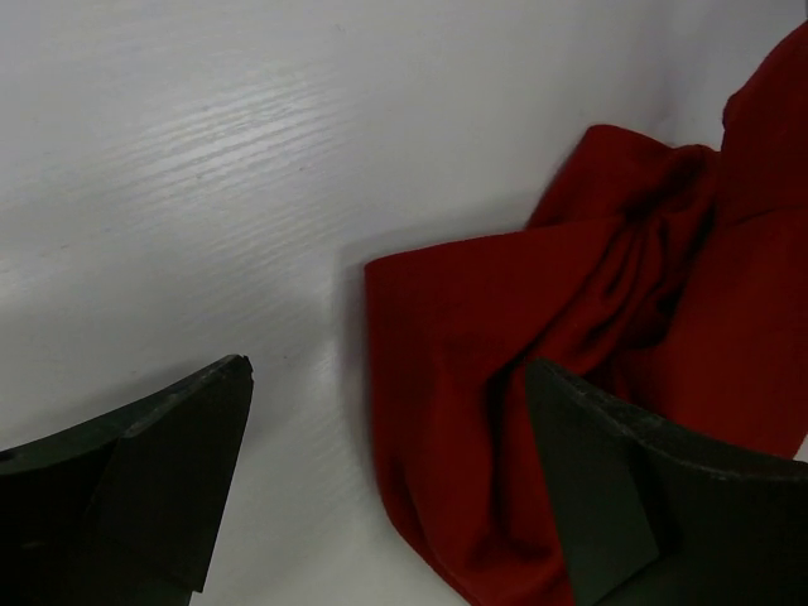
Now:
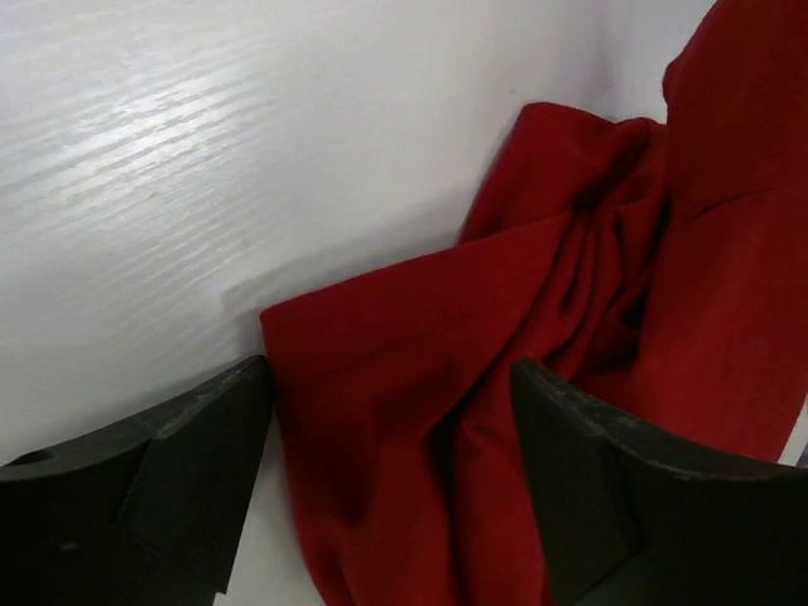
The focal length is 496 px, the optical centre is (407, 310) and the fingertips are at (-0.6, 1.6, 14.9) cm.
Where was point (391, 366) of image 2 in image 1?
[462, 321]
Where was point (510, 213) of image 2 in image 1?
[569, 212]
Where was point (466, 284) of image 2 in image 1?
[528, 260]
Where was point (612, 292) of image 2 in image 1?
[652, 284]
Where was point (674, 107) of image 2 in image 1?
[730, 132]
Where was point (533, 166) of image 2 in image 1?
[593, 175]
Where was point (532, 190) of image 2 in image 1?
[590, 194]
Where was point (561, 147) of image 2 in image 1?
[618, 161]
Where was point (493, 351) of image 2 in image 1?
[543, 320]
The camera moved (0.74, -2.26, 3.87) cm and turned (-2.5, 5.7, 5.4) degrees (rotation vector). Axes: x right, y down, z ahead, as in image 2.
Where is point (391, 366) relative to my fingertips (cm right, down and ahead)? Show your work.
In image 1: (462, 321)
Lens distortion: small
Corrected for the turn = (462, 321) rotated by (2.5, -5.7, -5.4) degrees = (412, 296)
Parallax in y = 296 - 366 = -70 px
Pixels from centre = 296 - 310 = -14 px
Depth = (focal length · move down - pixels from centre · move ahead) / parallax = (496 · (-2.26) - (-14) · 3.87) / (-70) = (-1120.96 - (-54.18)) / (-70) = -1066.78 / (-70) = 15.2 cm
Right of the camera = (x - centre x) · depth / focal length = (391 - 407) · 15.2 / 496 = -0.5 cm
Down from the camera = (y - centre y) · depth / focal length = (366 - 310) · 15.2 / 496 = 1.7 cm
Offset = (right, down, depth) - fingertips = (-0.5, 1.7, 15.2) - (-0.6, 1.6, 14.9) = (0.1, 0.1, 0.3) cm
If I closed now, would that point be between the fingertips? yes
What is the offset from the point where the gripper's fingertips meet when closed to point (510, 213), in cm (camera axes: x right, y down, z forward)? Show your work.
In image 1: (569, 212)
Lens distortion: small
Corrected for the turn = (569, 212) rotated by (2.5, -5.7, -5.4) degrees = (507, 180)
Parallax in y = 180 - 213 = -33 px
Pixels from centre = 180 - 310 = -130 px
Depth = (focal length · move down - pixels from centre · move ahead) / parallax = (496 · (-2.26) - (-130) · 3.87) / (-33) = (-1120.96 - (-503.1)) / (-33) = -617.86 / (-33) = 18.7 cm
Right of the camera = (x - centre x) · depth / focal length = (510 - 407) · 18.7 / 496 = 3.9 cm
Down from the camera = (y - centre y) · depth / focal length = (213 - 310) · 18.7 / 496 = -3.7 cm
Offset = (right, down, depth) - fingertips = (3.9, -3.7, 18.7) - (-0.6, 1.6, 14.9) = (4.5, -5.3, 3.8) cm
If I closed now, would that point be between the fingertips? no
